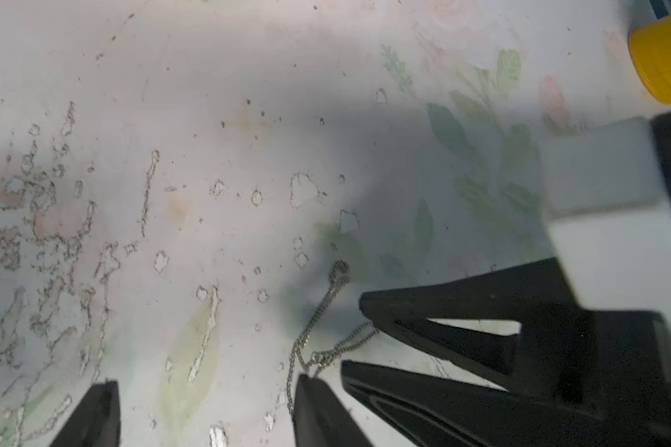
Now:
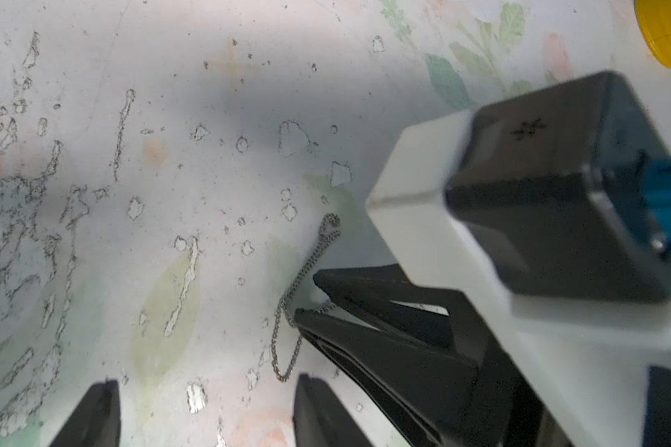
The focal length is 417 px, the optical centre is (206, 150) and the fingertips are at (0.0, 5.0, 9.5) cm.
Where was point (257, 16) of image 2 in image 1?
[268, 76]
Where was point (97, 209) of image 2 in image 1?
[126, 264]
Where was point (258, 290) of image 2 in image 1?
[274, 335]
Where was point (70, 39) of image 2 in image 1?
[101, 107]
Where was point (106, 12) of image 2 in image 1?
[133, 80]
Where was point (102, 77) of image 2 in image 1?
[130, 141]
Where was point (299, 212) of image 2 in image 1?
[310, 260]
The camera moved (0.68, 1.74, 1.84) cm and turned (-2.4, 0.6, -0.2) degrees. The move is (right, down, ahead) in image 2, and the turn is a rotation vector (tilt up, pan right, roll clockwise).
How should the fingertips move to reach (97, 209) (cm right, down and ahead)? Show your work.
In image 1: (126, 264)
Lens distortion: small, but non-square pixels can throw off triangulation
Depth ≈ 17.3 cm
Right of the camera = (x - centre x) * depth / focal length = (97 - 206) * 17.3 / 417 = -4.5 cm
Down from the camera = (y - centre y) * depth / focal length = (209 - 150) * 17.3 / 417 = 2.4 cm
From the fingertips = (right, down, depth) - fingertips = (-4.5, 2.4, 17.3) - (0.0, 5.0, 9.5) = (-4.5, -2.6, 7.8) cm
Between the fingers? no
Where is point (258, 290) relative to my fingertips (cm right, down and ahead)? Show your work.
In image 1: (274, 335)
Lens distortion: small, but non-square pixels can throw off triangulation
Depth ≈ 19.6 cm
Right of the camera ≈ 2.5 cm
Down from the camera ≈ 6.1 cm
From the fingertips = (right, down, depth) - fingertips = (2.5, 6.1, 19.6) - (0.0, 5.0, 9.5) = (2.5, 1.1, 10.1) cm
Between the fingers? no
